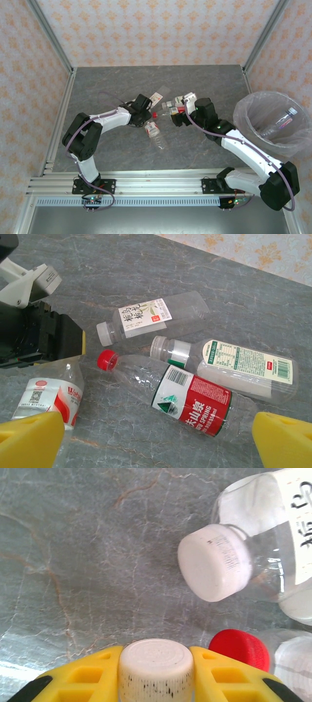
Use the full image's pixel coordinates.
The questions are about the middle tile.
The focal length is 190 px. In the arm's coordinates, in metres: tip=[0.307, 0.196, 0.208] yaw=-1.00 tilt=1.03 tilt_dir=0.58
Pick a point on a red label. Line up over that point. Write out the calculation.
Red label: at (194, 402)
Spot straight below the gripper: (159, 454)
Offset right in the picture ≈ 0.045 m
Offset up in the picture ≈ 0.053 m
Picture right, in the arm's axes = (cos(yaw), sin(yaw)) = (cos(-1.00), sin(-1.00)) = (0.540, -0.841)
Picture up, in the arm's axes = (-sin(yaw), cos(yaw)) = (0.841, 0.540)
Move = offset right × picture right + offset up × picture up = 0.045 × (0.540, -0.841) + 0.053 × (0.841, 0.540) = (0.069, -0.009) m
Goal = tip + move = (0.307, 0.196) + (0.069, -0.009) = (0.376, 0.187) m
Distance to move = √(0.069² + (-0.009)²) = 0.070 m
Already lined up (within 0.02 m)? 0.070 ≥ 0.02, so no
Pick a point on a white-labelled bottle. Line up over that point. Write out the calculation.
White-labelled bottle: at (146, 317)
Spot straight below the gripper: (159, 454)
Offset right in the picture ≈ -0.020 m
Offset up in the picture ≈ 0.196 m
Picture right, in the arm's axes = (cos(yaw), sin(yaw)) = (cos(-1.00), sin(-1.00)) = (0.540, -0.841)
Picture up, in the arm's axes = (-sin(yaw), cos(yaw)) = (0.841, 0.540)
Move = offset right × picture right + offset up × picture up = -0.020 × (0.540, -0.841) + 0.196 × (0.841, 0.540) = (0.154, 0.123) m
Goal = tip + move = (0.307, 0.196) + (0.154, 0.123) = (0.461, 0.319) m
Distance to move = √(0.154² + 0.123²) = 0.197 m
Already lined up (within 0.02 m)? 0.197 ≥ 0.02, so no
